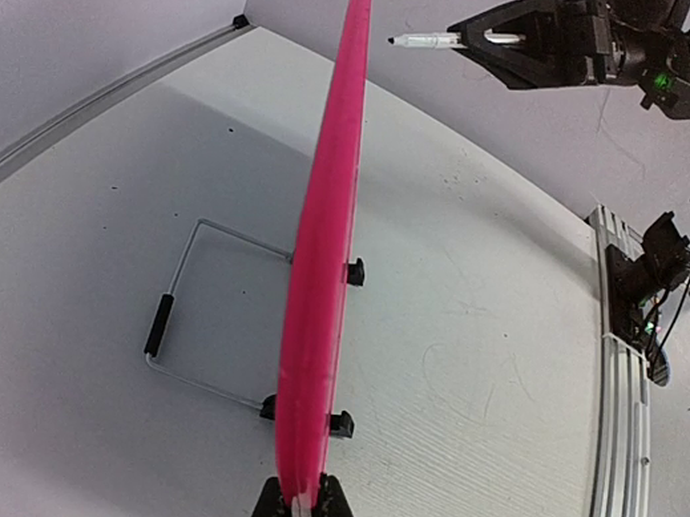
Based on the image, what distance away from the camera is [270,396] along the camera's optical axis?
34.6cm

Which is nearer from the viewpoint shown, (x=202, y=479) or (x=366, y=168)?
(x=202, y=479)

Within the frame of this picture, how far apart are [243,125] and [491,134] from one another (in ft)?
1.465

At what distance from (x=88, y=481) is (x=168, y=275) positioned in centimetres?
19.0

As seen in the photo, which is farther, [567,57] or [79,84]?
[79,84]

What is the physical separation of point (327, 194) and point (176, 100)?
1.799ft

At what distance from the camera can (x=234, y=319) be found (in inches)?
14.93

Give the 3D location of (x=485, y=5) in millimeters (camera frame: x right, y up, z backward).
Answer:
(229, 395, -616)

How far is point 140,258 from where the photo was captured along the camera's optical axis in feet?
1.237

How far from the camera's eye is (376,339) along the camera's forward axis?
16.70 inches

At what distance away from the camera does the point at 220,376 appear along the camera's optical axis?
0.343 meters

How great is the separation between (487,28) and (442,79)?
50.1 centimetres

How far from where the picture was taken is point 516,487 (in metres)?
0.378

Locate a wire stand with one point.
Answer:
(192,318)

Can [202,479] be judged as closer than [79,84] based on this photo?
Yes

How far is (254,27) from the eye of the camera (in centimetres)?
75.6

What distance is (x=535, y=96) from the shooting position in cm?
68.7

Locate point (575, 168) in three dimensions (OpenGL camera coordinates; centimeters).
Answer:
(41.7, 16.2, -73.7)
